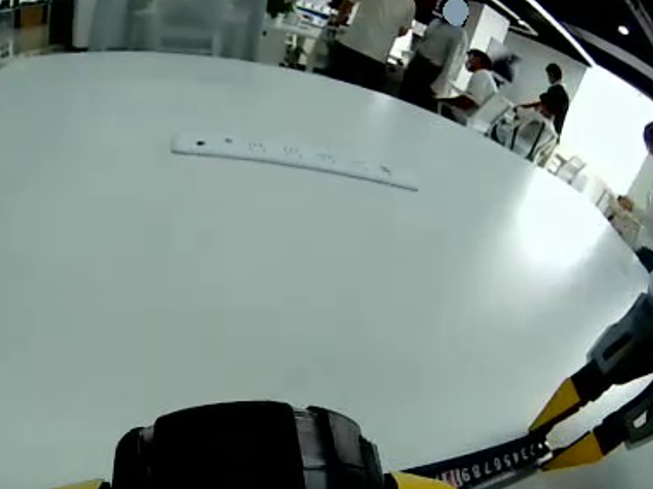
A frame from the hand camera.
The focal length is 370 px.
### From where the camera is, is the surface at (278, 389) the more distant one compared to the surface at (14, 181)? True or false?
false

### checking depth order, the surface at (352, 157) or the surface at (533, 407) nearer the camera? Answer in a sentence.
Out of the surface at (352, 157) and the surface at (533, 407), closest to the camera is the surface at (533, 407).

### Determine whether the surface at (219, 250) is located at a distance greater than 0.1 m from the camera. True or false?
true

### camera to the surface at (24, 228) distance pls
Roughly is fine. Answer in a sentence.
Along the camera's viewing axis, the surface at (24, 228) is 0.19 m out.

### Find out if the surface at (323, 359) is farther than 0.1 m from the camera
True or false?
true

